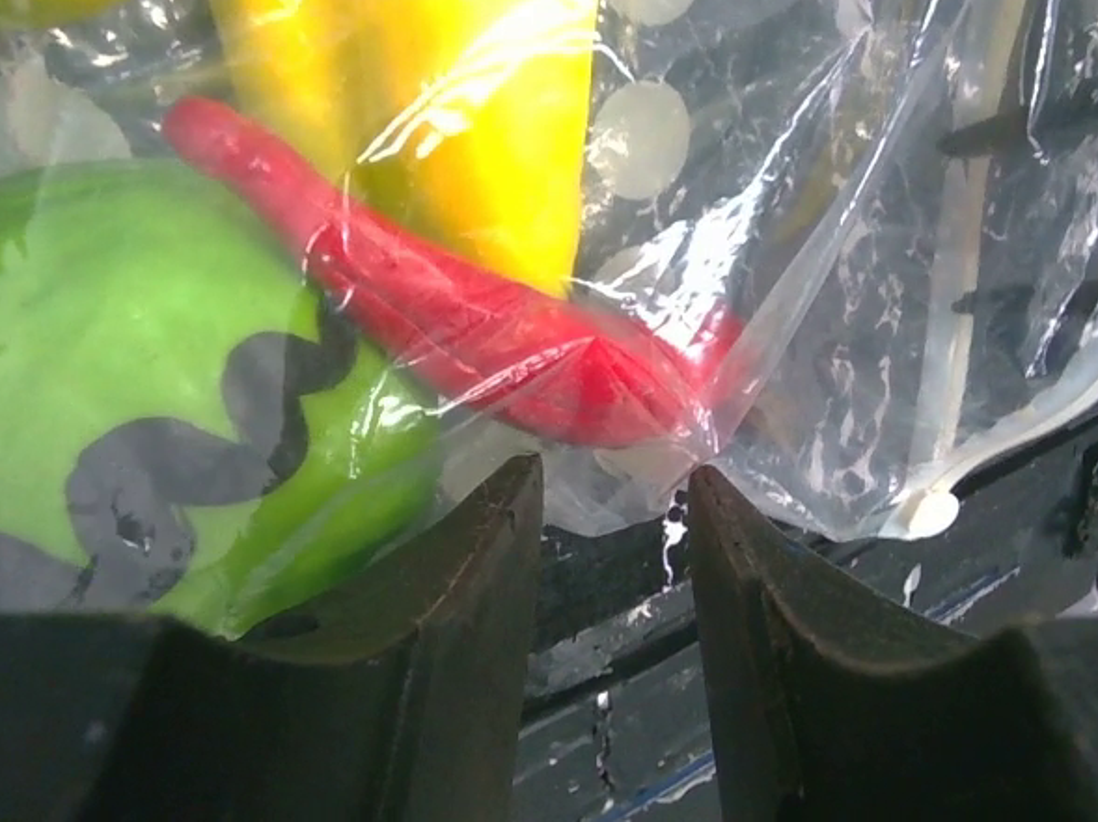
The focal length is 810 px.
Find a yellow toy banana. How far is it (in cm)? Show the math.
Location: (409, 34)
Opposite edges: (233, 79), (585, 111)
Size in the image = sqrt((585 - 233)^2 + (111 - 79)^2) = 353 px
True size: about 5.1 cm
Distance from the camera = focal length * true size / size in the image = 810 * 5.1 / 353 = 11.7 cm
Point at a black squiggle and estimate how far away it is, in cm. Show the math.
Location: (163, 466)
Opposite edges: (112, 430), (195, 545)
Size in the image = sqrt((195 - 112)^2 + (545 - 430)^2) = 142 px
True size: about 2.1 cm
Distance from the camera = focal length * true size / size in the image = 810 * 2.1 / 142 = 12.0 cm
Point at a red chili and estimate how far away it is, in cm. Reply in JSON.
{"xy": [552, 364], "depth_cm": 13.6}
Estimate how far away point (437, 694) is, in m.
0.066
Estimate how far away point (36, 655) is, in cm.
3.2
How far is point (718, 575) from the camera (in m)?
0.102
